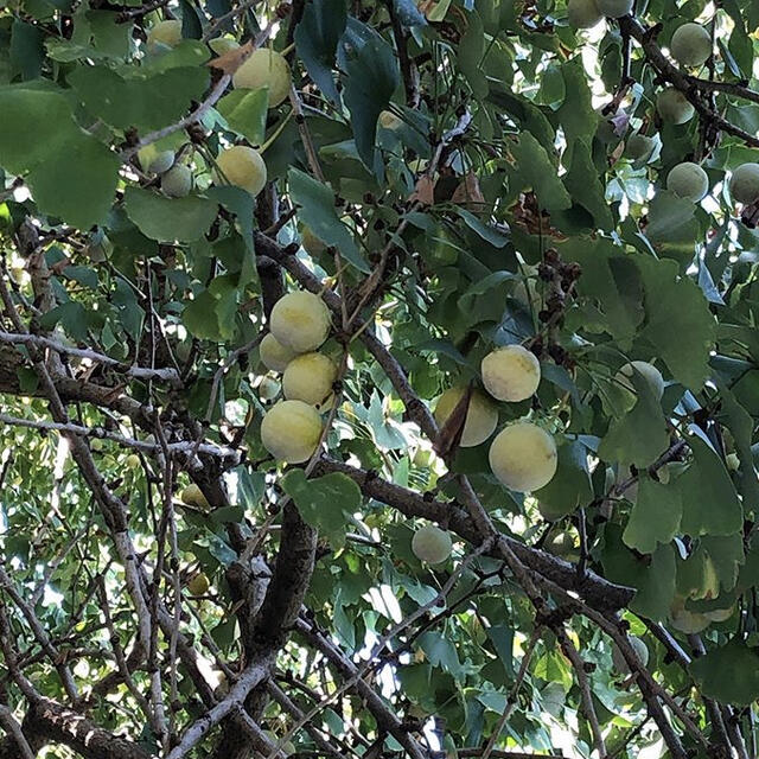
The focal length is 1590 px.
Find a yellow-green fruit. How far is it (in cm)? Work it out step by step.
Location: (523, 457)
Endpoints: (510, 426), (537, 489)
Apparent size = √((537 - 510)² + (489 - 426)²) = 69 px
True size ≈ 2.8 cm
Depth = focal length × true size / apparent size = 1590 × 2.8 / 69 = 64.5 cm
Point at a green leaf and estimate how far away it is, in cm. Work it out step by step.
Location: (139, 95)
Endpoints: (77, 95), (202, 95)
Apparent size = 202 - 77 = 125 px
True size ≈ 4.0 cm
Depth = focal length × true size / apparent size = 1590 × 4.0 / 125 = 50.9 cm
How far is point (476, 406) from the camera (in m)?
0.664
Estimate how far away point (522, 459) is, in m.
0.651
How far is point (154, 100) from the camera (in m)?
0.515
